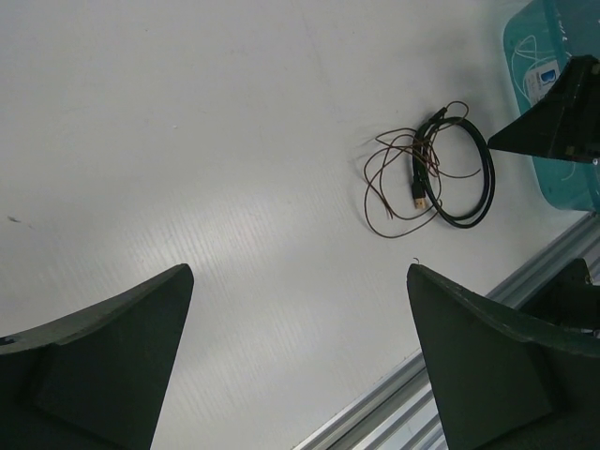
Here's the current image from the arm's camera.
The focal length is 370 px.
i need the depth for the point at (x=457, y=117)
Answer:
0.467 m
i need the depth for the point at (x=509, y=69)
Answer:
0.534 m
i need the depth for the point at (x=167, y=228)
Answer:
0.301 m
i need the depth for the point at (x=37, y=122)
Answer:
0.268 m
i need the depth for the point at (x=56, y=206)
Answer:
0.269 m
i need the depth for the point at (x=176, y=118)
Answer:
0.312 m
